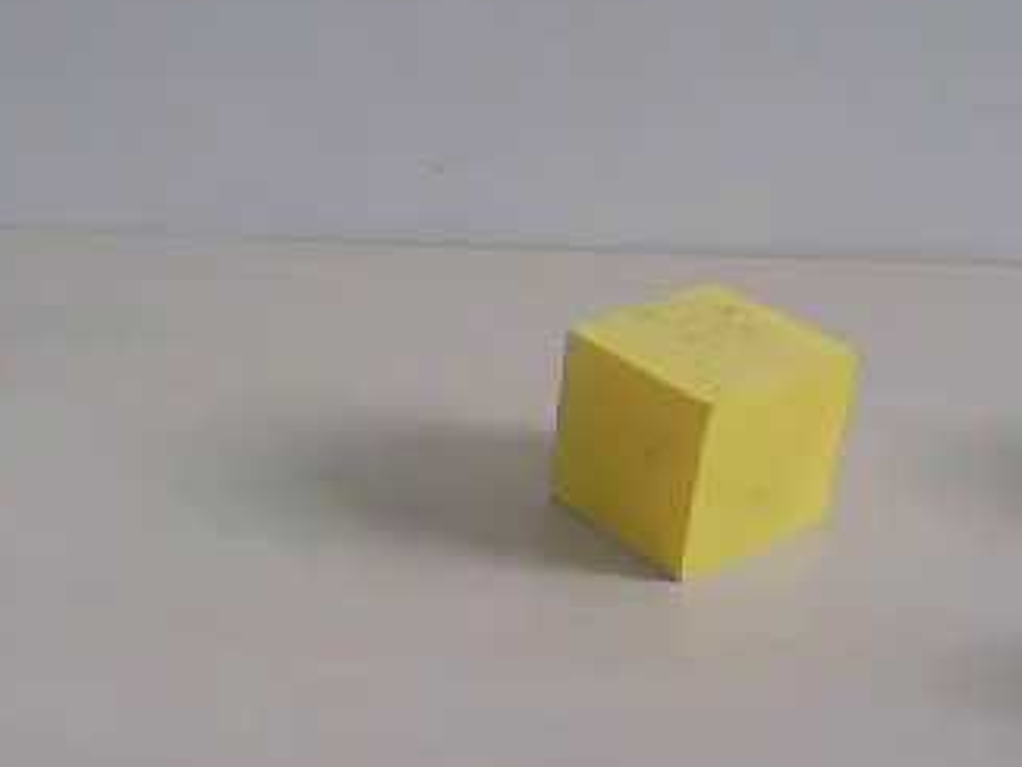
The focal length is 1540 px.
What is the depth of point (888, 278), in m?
0.63
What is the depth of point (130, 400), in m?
0.55
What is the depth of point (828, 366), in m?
0.45
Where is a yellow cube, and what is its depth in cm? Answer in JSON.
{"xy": [705, 403], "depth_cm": 42.3}
